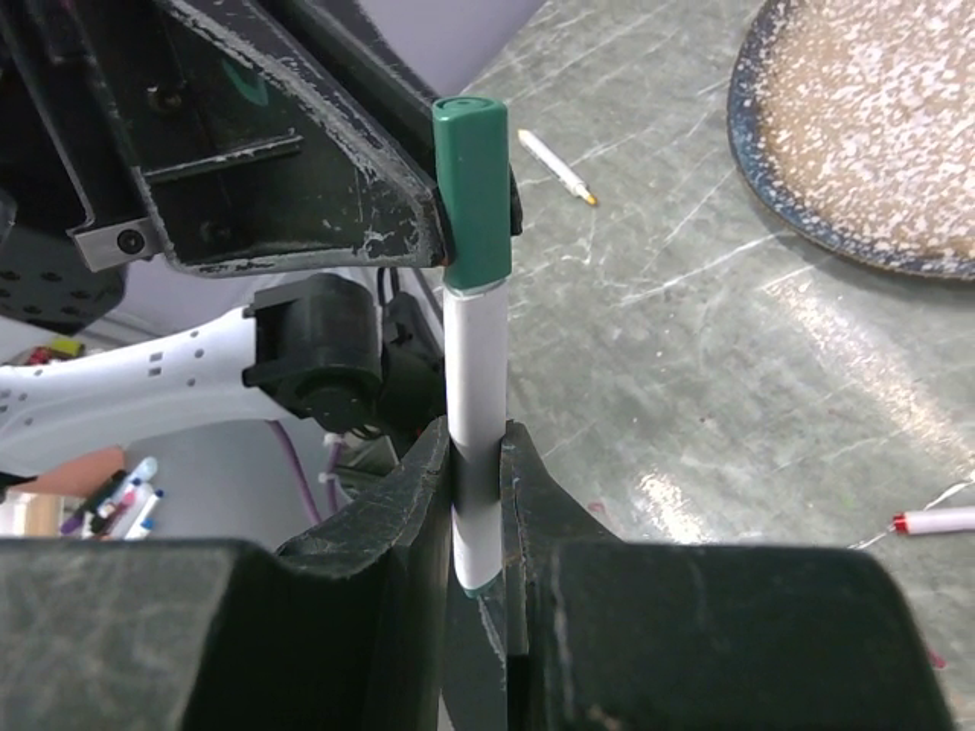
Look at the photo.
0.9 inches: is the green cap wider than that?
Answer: No
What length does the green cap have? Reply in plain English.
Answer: The longest visible dimension of the green cap is 1.2 inches.
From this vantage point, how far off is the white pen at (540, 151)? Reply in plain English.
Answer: The white pen at (540, 151) sits 19.1 inches from the camera.
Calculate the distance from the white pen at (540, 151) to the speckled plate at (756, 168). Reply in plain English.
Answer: The vector from the white pen at (540, 151) to the speckled plate at (756, 168) has a length of 7.2 inches.
